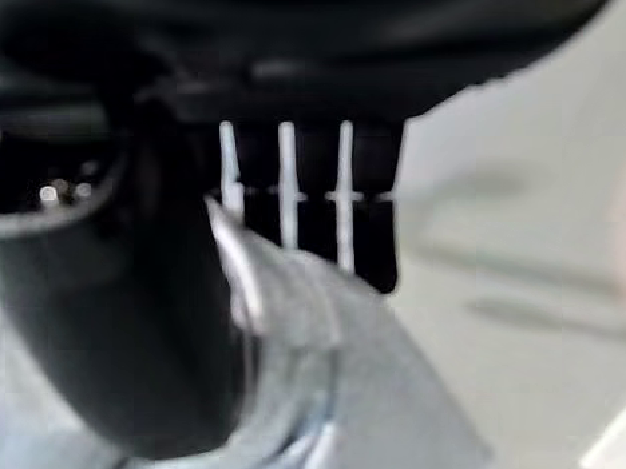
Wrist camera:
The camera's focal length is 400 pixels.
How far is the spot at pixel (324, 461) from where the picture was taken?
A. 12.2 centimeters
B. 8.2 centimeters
A
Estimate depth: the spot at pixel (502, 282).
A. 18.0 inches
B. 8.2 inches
A
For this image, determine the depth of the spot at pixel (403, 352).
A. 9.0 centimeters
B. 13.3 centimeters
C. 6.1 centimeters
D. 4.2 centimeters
B
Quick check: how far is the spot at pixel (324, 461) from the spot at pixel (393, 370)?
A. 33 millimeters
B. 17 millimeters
A
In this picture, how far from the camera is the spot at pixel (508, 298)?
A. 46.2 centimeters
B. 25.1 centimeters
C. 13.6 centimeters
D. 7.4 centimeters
A
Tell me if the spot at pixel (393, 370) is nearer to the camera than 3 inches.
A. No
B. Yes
A
